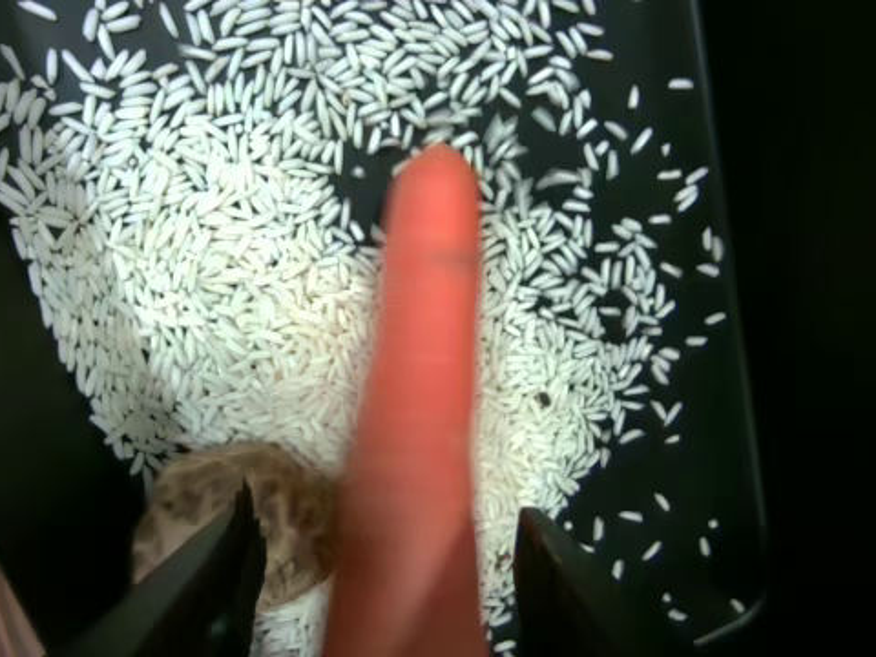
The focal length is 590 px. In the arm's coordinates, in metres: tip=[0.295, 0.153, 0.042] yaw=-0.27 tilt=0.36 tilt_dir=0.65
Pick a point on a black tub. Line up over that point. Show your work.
Black tub: pixel (811, 103)
Where the gripper would land: (338, 438)
Error right in the image: about 0.103 m
Error up in the image: about 0.078 m
Image right, in the arm's axes = (cos(yaw), sin(yaw)) = (cos(-0.27), sin(-0.27)) = (0.964, -0.267)
Image up, in the arm's axes = (-sin(yaw), cos(yaw)) = (0.267, 0.964)
Move = error right * image right + error up * image up = 0.103 * (0.964, -0.267) + 0.078 * (0.267, 0.964) = (0.120, 0.048) m
Target = tip + move = (0.295, 0.153) + (0.120, 0.048) = (0.415, 0.201) m
Length of the move = sqrt(0.120^2 + 0.048^2) = 0.129 m
Lined up already (within 0.02 m)? 0.129 >= 0.02, so no
